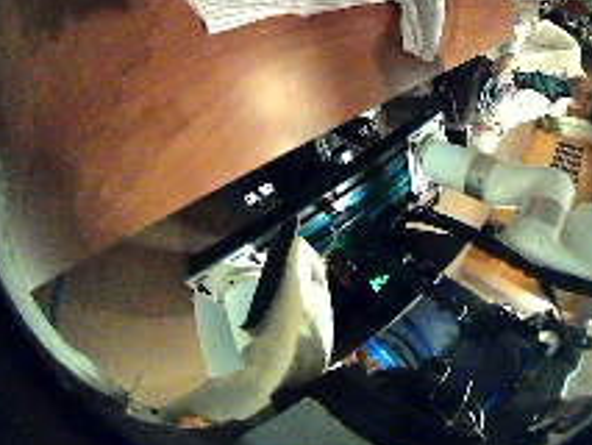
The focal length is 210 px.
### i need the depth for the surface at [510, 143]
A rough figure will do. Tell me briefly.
Roughly 2359 millimeters.

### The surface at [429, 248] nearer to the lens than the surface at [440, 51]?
no

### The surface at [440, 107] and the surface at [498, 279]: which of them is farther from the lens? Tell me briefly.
Farther: the surface at [498, 279]

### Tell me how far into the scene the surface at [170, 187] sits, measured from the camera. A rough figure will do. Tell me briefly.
Close to 209 millimeters.

